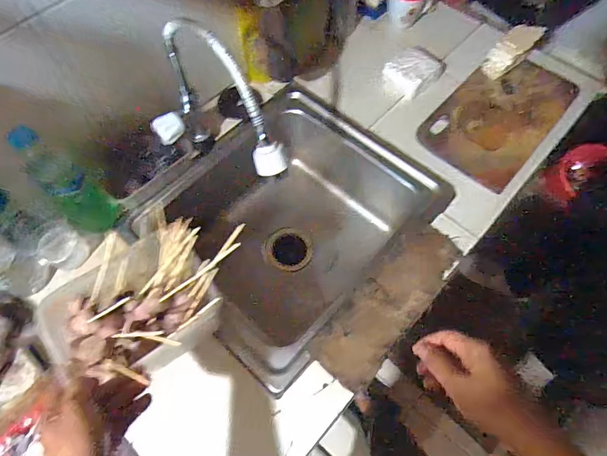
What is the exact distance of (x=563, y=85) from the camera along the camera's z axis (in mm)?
822

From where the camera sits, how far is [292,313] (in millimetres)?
803

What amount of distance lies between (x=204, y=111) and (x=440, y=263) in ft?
1.698

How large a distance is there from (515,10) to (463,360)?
106.4 centimetres

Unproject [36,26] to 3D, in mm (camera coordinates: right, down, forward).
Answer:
(-352, -266, 515)

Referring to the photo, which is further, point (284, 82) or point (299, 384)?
point (284, 82)

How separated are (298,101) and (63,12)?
1.440 ft

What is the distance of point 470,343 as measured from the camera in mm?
419

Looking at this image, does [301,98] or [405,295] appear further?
[301,98]

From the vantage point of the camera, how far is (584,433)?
3.697 feet

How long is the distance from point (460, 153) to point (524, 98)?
192mm

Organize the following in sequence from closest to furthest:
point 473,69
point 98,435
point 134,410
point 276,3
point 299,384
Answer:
point 98,435
point 134,410
point 299,384
point 276,3
point 473,69

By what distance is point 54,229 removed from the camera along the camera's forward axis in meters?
0.617

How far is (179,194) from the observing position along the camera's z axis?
2.428 ft

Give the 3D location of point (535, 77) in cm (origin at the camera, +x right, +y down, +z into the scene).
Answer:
(48.9, -31.6, 82.1)

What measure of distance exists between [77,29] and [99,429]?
519 mm

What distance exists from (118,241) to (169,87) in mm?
286

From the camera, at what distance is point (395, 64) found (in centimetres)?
80.5

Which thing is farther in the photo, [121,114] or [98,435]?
[121,114]

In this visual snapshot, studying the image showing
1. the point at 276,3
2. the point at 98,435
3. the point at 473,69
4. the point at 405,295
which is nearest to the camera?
the point at 98,435

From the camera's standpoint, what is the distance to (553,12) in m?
1.042

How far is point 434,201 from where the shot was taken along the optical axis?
2.355 ft

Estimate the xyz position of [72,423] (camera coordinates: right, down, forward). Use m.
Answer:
(-0.209, 0.178, 0.354)
